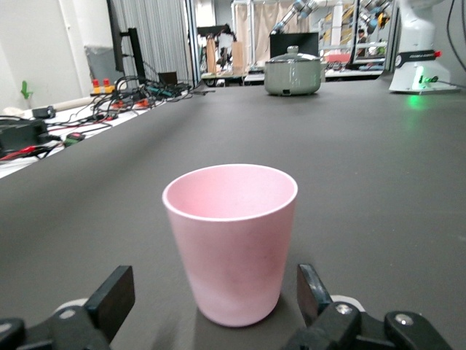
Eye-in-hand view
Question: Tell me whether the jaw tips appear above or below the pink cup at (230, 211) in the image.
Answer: below

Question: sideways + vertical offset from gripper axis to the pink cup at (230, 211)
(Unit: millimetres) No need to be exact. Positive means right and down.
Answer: (+7, -35)

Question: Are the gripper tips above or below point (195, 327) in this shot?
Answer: above

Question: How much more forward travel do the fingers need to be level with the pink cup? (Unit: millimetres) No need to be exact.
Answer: 39

